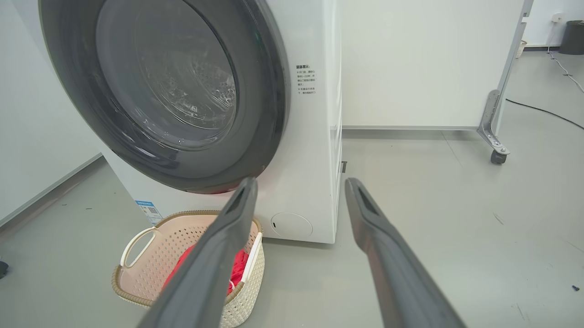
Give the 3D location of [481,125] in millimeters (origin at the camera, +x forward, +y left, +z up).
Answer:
(884, -771, 152)

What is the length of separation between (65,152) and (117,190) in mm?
286

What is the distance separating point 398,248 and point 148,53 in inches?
20.51

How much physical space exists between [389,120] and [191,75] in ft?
2.71

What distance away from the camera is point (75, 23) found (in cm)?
36.0

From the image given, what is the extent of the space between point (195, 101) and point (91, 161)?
3.108ft

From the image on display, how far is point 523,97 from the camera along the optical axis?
1256 millimetres

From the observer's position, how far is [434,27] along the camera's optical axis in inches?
28.94

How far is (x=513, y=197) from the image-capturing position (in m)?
0.65

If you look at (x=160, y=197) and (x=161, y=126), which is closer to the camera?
(x=161, y=126)

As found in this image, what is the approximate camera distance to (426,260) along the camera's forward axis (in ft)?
1.74

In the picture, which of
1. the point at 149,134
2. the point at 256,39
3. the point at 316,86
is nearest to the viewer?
the point at 256,39

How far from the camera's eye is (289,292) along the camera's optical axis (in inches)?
19.79

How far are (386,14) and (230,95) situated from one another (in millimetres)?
666

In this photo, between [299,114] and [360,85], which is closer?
[299,114]

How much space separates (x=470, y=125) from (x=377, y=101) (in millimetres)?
392

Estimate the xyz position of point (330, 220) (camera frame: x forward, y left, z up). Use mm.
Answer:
(515, -90, -132)

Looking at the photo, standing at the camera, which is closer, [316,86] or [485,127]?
[316,86]

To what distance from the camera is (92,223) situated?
780 millimetres

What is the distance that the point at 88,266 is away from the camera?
0.63m

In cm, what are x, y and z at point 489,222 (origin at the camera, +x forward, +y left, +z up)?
(59.5, -54.6, -16.2)

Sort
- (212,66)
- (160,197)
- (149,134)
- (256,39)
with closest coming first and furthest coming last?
(256,39) → (212,66) → (149,134) → (160,197)

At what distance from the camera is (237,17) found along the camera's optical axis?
0.944 feet
